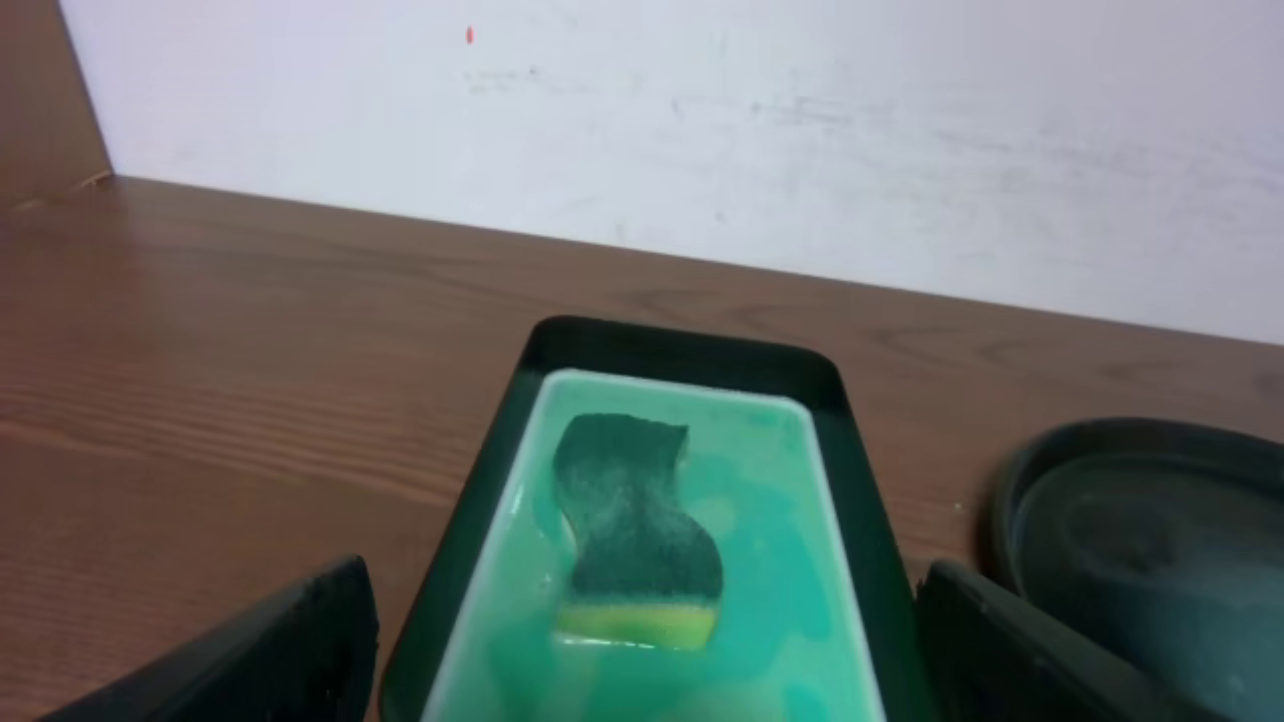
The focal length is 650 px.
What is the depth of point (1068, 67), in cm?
50.0
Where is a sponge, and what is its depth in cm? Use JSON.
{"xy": [645, 592], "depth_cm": 25.2}
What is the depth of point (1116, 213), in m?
0.555
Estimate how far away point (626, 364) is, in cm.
41.4
